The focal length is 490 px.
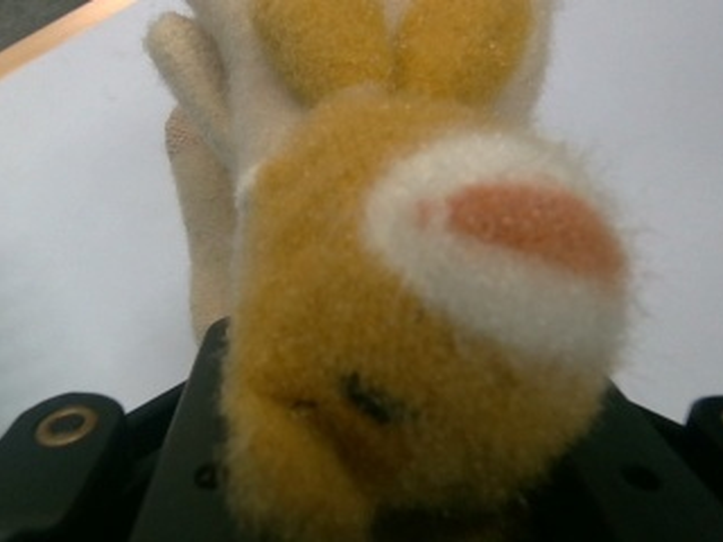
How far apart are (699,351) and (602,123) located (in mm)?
120

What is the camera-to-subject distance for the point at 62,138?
250mm

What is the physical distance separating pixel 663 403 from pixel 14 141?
13.37 inches

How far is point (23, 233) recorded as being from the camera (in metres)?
0.233

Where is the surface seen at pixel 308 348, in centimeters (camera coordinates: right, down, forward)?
(-0.6, 0.9, 5.8)

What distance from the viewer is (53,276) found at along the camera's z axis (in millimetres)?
226

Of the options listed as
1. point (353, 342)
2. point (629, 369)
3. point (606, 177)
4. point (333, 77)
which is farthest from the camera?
point (606, 177)

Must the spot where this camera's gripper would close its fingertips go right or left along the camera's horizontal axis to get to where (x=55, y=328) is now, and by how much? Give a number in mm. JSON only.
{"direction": "left", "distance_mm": 145}

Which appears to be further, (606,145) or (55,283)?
(606,145)

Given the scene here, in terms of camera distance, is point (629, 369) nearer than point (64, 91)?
Yes

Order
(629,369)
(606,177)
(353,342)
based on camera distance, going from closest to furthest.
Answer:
(353,342) < (629,369) < (606,177)

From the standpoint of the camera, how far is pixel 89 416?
6.8 centimetres

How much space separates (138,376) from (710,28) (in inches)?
13.60

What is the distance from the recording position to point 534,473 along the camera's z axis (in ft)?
0.213

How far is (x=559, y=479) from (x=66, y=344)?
0.221 m

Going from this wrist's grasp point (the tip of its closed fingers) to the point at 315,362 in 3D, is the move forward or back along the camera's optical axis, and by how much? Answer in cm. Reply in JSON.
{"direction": "back", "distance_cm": 5.4}

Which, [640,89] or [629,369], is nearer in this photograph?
[629,369]

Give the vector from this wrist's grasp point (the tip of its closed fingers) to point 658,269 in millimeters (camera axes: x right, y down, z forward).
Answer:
(134, -3, 122)

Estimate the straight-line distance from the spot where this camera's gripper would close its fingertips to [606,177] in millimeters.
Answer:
188

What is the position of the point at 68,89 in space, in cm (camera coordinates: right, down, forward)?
(-16.2, -10.1, 26.1)

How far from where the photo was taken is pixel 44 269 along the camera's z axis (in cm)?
22.7

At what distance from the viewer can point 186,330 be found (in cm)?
22.0

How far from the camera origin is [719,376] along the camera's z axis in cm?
22.0

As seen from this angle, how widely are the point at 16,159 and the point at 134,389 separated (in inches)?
5.61

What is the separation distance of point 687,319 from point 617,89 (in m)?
0.124

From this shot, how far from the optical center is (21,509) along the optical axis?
53mm

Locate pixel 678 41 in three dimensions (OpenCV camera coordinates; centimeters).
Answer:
(17.1, -12.4, 27.5)
